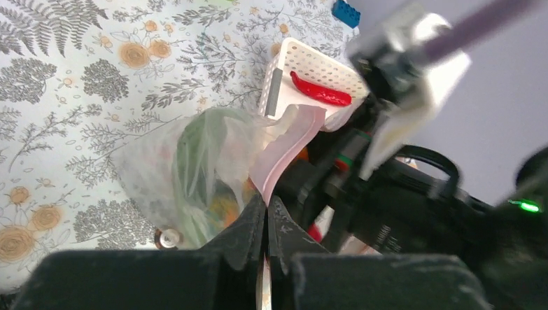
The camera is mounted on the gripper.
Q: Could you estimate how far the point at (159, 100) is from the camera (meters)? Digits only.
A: 0.452
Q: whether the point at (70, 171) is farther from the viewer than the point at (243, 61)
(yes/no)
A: No
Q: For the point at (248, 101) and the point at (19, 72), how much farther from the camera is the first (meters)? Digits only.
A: 0.155
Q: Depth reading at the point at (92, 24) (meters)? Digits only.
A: 0.426
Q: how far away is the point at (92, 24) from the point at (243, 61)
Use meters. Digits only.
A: 0.234
